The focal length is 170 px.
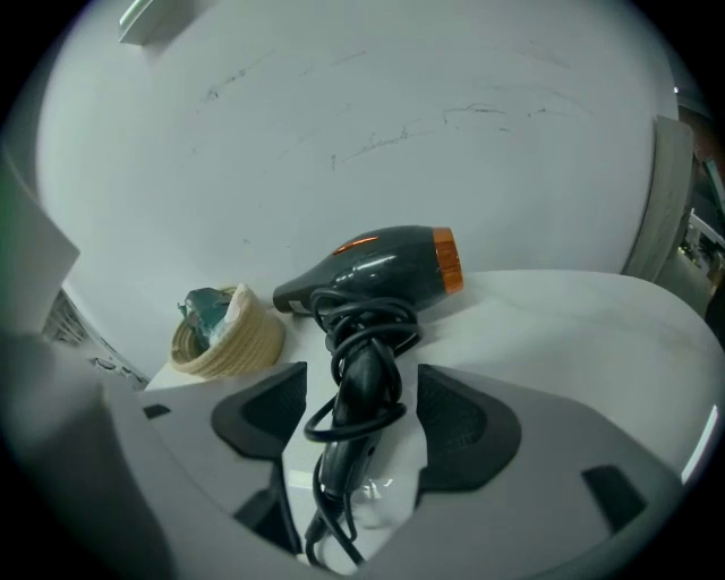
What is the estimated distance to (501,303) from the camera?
15.3 centimetres

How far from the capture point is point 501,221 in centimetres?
19.6

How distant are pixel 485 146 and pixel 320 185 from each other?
0.201m

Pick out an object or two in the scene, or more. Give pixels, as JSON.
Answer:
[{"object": "handle", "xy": [360, 390]}]

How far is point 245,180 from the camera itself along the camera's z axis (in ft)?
0.526

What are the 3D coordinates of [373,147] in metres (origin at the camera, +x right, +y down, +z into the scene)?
(0.011, -0.146, 0.151)

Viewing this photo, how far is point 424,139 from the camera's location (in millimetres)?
144

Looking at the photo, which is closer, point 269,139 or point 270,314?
point 269,139

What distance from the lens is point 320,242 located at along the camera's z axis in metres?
0.216

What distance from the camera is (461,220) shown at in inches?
7.80

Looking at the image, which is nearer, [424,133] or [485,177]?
[424,133]

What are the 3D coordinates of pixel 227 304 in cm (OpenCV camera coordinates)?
(-15.7, 2.0, 16.7)

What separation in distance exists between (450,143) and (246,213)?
25.8cm

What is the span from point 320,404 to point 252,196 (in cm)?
24.4

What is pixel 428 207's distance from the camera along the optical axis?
0.190 metres

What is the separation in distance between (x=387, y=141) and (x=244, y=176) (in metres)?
0.168

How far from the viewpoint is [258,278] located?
24.4 centimetres

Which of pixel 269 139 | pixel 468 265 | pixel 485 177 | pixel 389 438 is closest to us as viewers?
pixel 389 438
